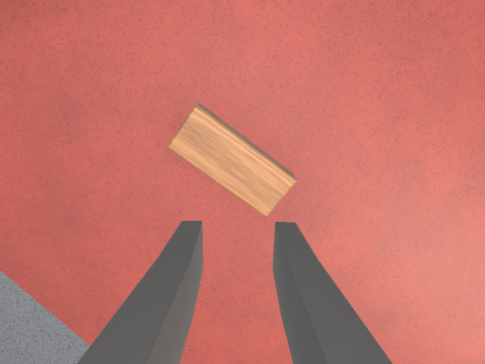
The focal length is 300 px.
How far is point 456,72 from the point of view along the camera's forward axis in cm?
22.2

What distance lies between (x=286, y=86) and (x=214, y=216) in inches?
4.88

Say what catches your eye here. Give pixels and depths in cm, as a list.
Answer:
- block (231, 160): 22.4 cm

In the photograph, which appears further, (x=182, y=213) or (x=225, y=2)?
(x=182, y=213)

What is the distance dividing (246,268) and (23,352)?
1.763 metres

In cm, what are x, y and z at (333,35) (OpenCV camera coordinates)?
(6.6, -10.7, 21.7)

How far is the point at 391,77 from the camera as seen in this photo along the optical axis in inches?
8.82

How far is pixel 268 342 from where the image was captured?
0.302m

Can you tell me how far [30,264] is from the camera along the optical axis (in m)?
0.282

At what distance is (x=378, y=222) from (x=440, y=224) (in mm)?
53

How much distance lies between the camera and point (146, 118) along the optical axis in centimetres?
23.8

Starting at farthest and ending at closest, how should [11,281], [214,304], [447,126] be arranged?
[11,281] → [214,304] → [447,126]

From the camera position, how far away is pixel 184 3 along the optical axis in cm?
21.3

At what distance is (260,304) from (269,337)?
0.041 m

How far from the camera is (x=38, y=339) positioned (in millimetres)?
1423

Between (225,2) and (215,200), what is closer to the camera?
(225,2)

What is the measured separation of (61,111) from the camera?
0.238m

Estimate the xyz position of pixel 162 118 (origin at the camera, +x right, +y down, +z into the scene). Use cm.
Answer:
(-6.4, -5.1, 23.8)
